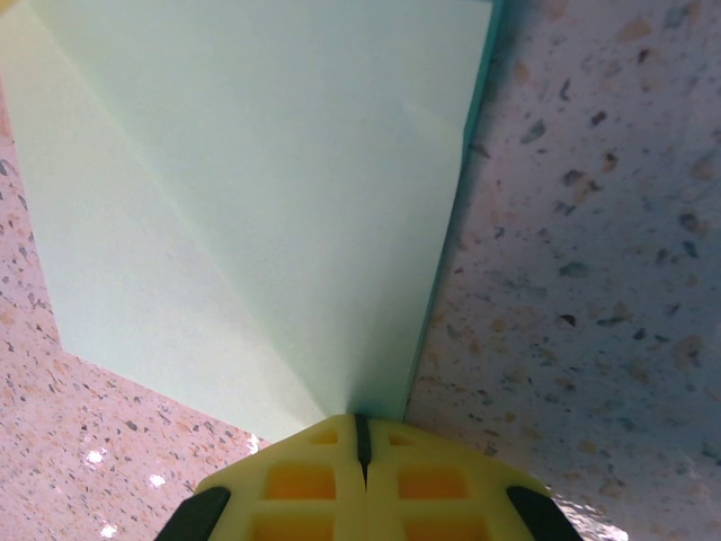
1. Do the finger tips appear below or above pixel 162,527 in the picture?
Above
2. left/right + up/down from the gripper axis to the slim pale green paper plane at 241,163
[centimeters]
2.2 cm left, 5.6 cm up
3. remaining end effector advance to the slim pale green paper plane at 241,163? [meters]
About 0.009 m
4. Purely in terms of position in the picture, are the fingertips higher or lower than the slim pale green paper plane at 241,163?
Lower
